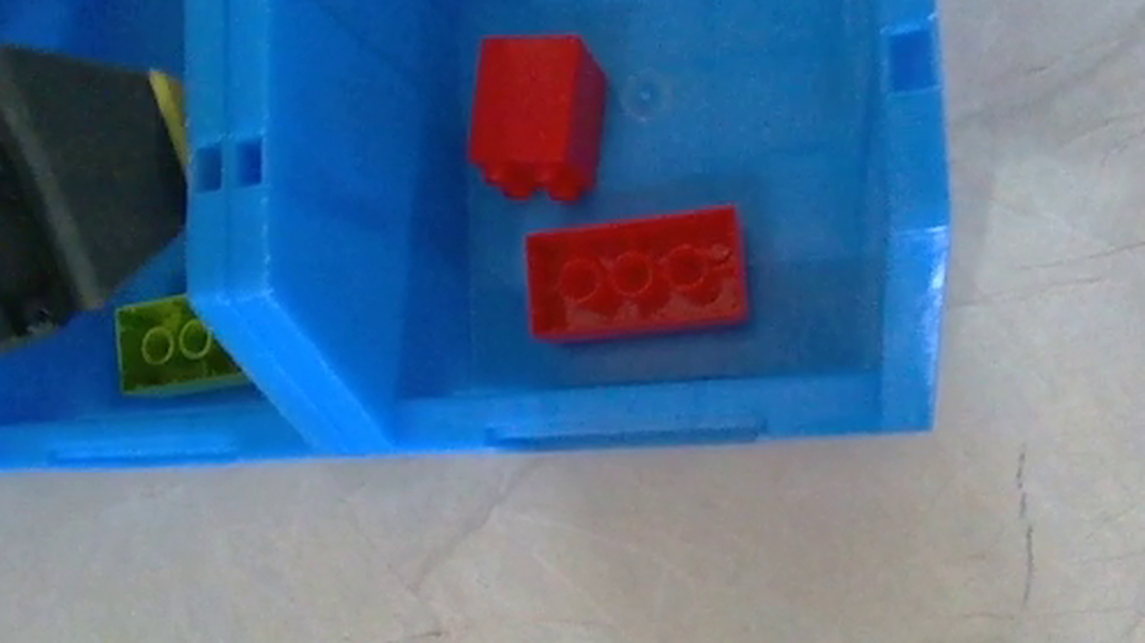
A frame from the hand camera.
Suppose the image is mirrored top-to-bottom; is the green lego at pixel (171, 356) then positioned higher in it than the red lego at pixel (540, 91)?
yes

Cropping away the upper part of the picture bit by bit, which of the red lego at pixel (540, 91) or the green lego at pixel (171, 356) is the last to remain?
the green lego

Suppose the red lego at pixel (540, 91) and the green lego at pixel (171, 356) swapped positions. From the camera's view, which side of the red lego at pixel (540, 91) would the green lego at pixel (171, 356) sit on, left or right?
right

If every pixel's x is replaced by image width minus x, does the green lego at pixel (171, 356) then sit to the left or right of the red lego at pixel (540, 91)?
right

